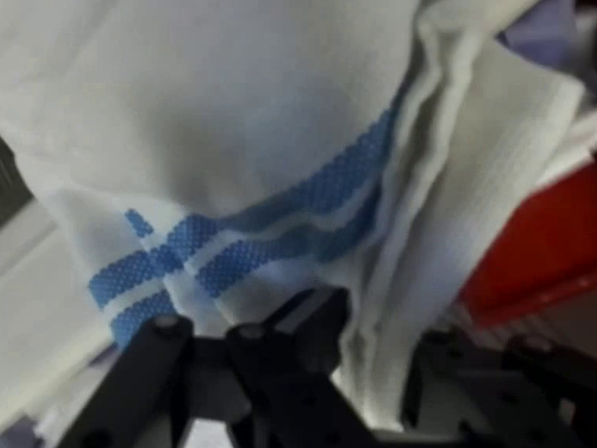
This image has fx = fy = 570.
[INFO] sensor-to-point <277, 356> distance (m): 0.12
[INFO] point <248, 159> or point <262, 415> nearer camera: point <262, 415>
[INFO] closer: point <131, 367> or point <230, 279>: point <131, 367>
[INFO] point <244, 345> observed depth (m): 0.12
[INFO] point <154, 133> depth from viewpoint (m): 0.15
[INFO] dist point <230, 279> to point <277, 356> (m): 0.04
